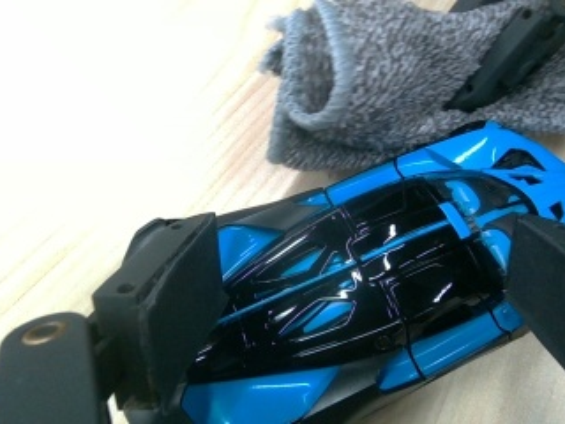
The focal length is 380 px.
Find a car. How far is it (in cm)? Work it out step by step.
Position in the image: (364, 260)
Endpoints: (348, 178), (423, 383)
Size in the image = sqrt((423 - 348)^2 + (383 - 178)^2) = 218 px
Real size ≈ 6.1 cm
Depth = focal length * real size / size in the image = 380 * 6.1 / 218 = 10.6 cm
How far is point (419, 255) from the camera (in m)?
0.10
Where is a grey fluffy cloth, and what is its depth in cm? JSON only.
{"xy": [375, 59], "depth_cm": 11.5}
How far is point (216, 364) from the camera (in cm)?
8.8
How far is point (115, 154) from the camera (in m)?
0.16
